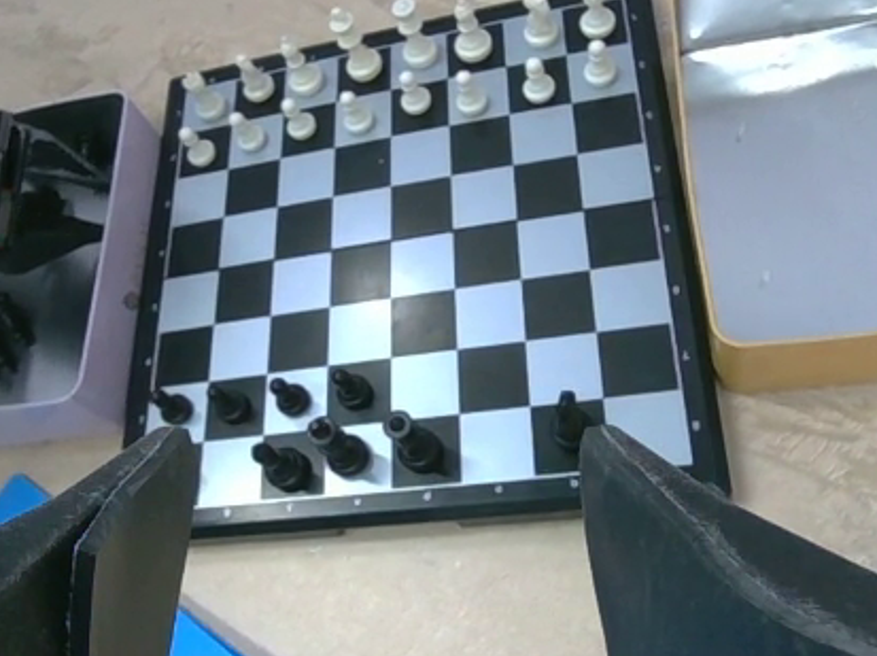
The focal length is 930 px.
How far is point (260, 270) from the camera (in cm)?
47.6
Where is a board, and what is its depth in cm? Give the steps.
Location: (442, 251)
Opposite edges: (141, 312), (689, 231)
Apparent size = √((689 − 141)² + (312 − 231)²) = 554 px
Physical size ≈ 27.8 cm
Distance from the camera = focal length × physical size / apparent size = 930 × 27.8 / 554 = 46.7 cm
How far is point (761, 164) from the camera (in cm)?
43.3
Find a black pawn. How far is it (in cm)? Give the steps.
Location: (342, 451)
Opposite edges: (313, 421), (362, 470)
Apparent size = √((362 − 313)² + (470 − 421)²) = 69 px
Physical size ≈ 3.2 cm
Distance from the camera = focal length × physical size / apparent size = 930 × 3.2 / 69 = 43.1 cm
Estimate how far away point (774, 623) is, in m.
0.075
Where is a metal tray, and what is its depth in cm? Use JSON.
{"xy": [850, 166], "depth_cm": 42.0}
